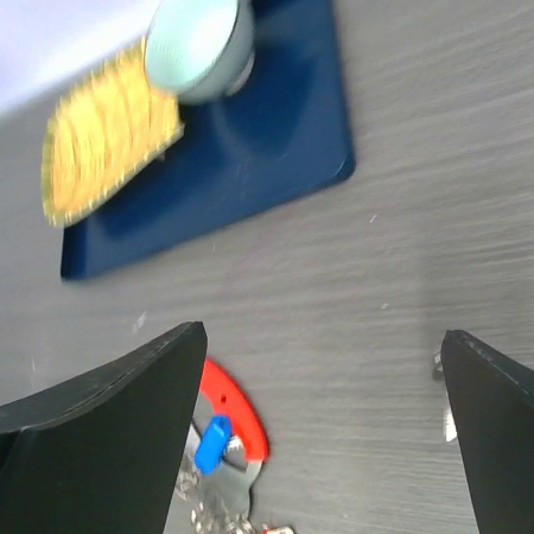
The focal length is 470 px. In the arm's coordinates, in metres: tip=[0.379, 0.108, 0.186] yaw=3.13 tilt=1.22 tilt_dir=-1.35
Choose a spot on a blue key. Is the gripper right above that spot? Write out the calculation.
Blue key: pixel (217, 433)
Where the gripper would land: (464, 377)
Offset right in the image ≈ -0.191 m
Offset up in the image ≈ -0.036 m
Image right, in the arm's axes = (cos(yaw), sin(yaw)) = (cos(3.13), sin(3.13)) = (-1.000, 0.012)
Image up, in the arm's axes = (-sin(yaw), cos(yaw)) = (-0.012, -1.000)
Move = offset right × image right + offset up × image up = -0.191 × (-1.000, 0.012) + (-0.036) × (-0.012, -1.000) = (0.191, 0.034) m
New position = tip + move = (0.379, 0.108) + (0.191, 0.034) = (0.570, 0.142) m
Distance to move = √(0.191² + 0.034²) = 0.194 m
Lined up (within 0.02 m)? 0.194 ≥ 0.02, so no
